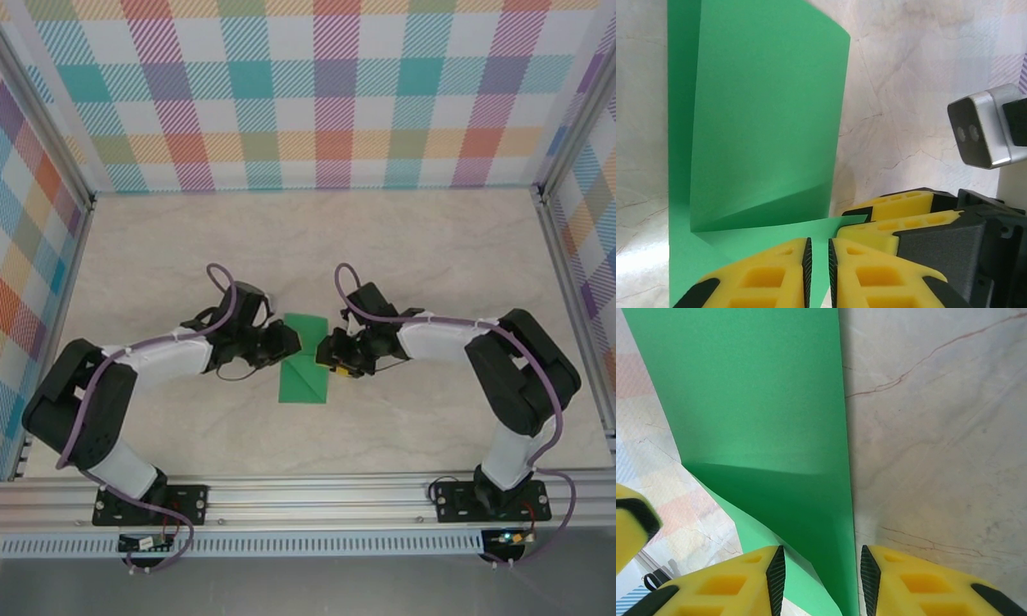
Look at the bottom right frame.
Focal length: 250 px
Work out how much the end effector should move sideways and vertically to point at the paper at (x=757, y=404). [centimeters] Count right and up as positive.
[-2.6, +4.9]

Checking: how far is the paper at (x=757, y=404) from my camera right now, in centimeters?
10.2

